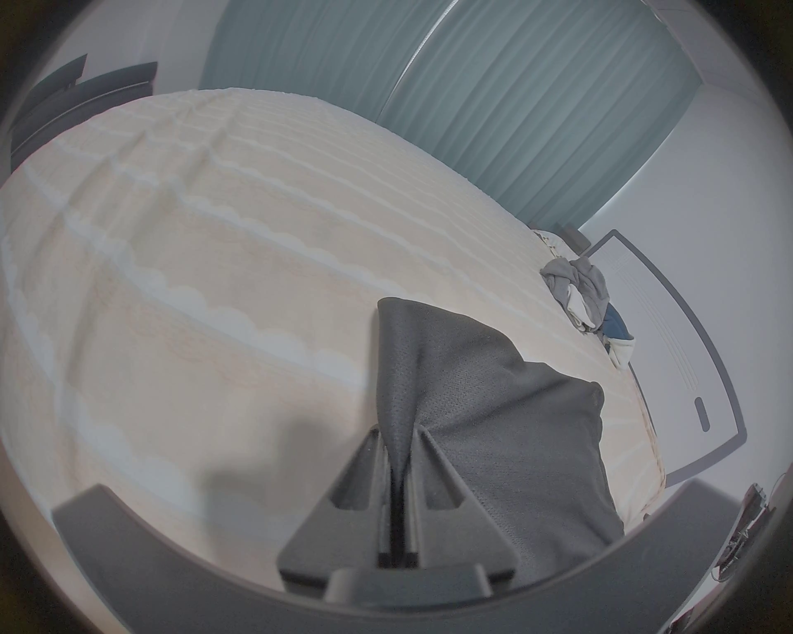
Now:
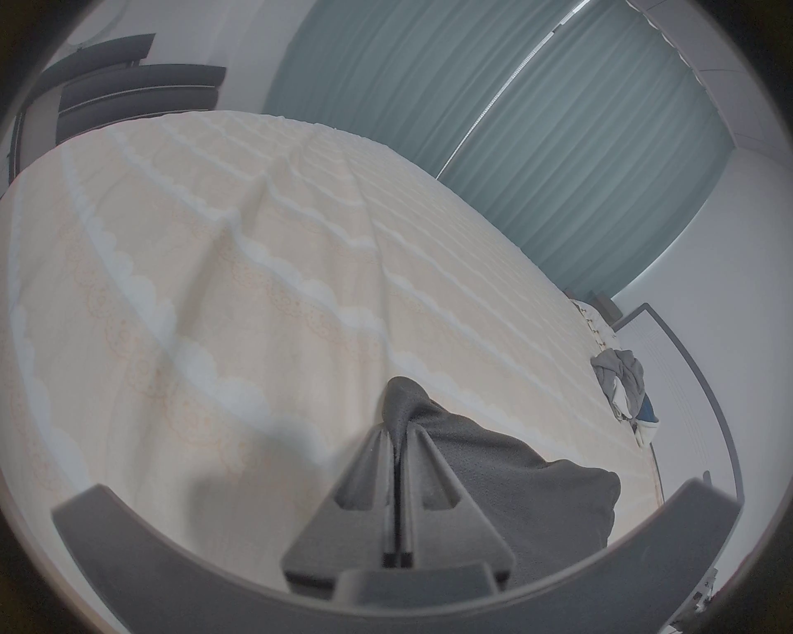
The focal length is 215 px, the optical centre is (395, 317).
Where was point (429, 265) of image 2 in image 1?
[275, 155]
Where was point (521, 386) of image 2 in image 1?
[356, 232]
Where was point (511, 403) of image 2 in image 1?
[320, 237]
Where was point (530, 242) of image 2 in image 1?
[485, 176]
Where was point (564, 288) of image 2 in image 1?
[527, 221]
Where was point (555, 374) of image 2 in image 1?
[448, 247]
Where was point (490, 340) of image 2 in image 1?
[322, 197]
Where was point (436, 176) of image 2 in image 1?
[377, 121]
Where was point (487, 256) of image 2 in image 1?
[390, 163]
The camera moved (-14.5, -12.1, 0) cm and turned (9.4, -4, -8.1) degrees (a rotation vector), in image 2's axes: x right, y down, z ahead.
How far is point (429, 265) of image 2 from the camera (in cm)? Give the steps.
Match in image 1: (275, 155)
Lens distortion: too large to triangulate
Depth: about 24.4 cm
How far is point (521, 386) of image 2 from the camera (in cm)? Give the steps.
Match in image 1: (356, 232)
Lens distortion: too large to triangulate
Depth: about 19.9 cm
